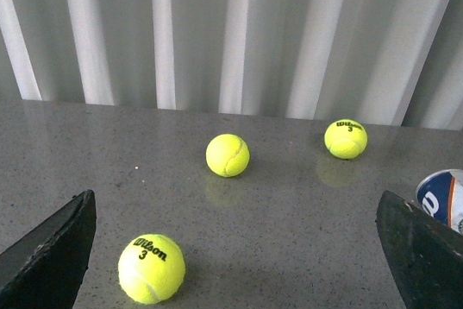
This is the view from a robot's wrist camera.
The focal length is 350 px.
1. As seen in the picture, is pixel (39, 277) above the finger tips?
No.
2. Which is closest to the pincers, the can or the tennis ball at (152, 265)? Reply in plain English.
The nearer one: the tennis ball.
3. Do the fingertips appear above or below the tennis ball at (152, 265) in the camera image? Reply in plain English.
The fingertips appear above the tennis ball at (152, 265) in the camera image.
